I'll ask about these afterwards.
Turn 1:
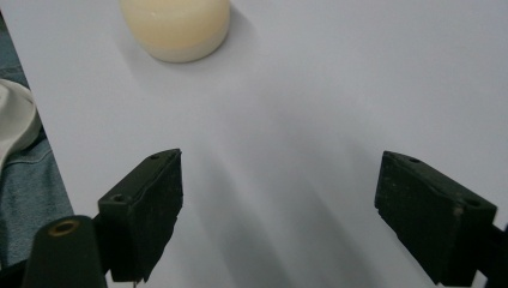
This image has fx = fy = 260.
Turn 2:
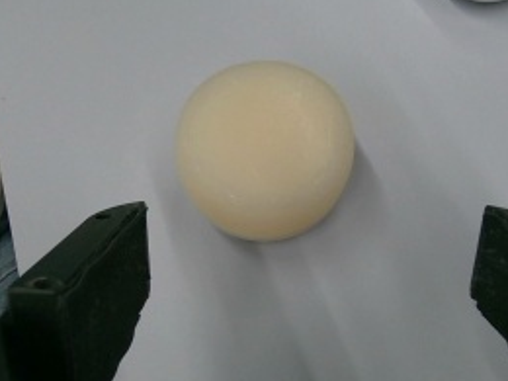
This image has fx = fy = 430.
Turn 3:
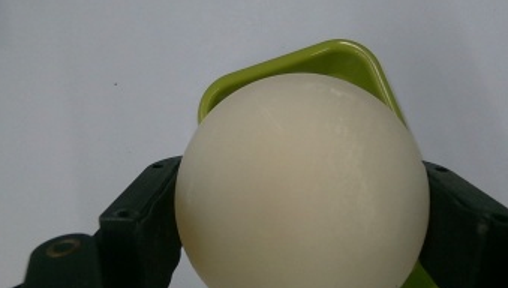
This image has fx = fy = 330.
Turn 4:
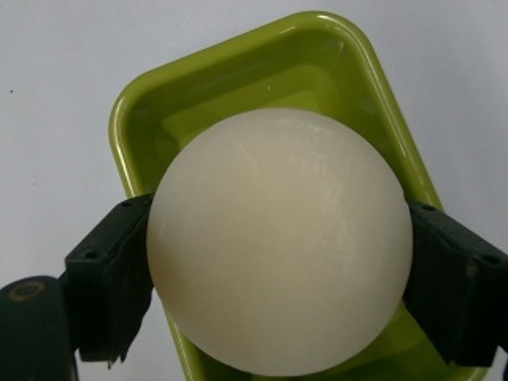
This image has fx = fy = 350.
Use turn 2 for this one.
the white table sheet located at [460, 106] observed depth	18.9 cm
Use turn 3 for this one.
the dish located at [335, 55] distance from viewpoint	16.1 cm
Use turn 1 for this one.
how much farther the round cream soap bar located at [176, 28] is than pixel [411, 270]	3.1 cm
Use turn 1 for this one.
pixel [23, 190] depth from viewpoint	21.7 cm
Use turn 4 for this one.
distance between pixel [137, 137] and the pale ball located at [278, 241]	7.4 cm
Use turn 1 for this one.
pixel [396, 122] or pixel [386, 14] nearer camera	Pixel [396, 122]
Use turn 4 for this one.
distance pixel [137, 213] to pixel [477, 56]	14.8 cm
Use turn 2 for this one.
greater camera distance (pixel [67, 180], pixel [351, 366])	Pixel [67, 180]
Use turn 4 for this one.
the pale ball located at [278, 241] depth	6.7 cm
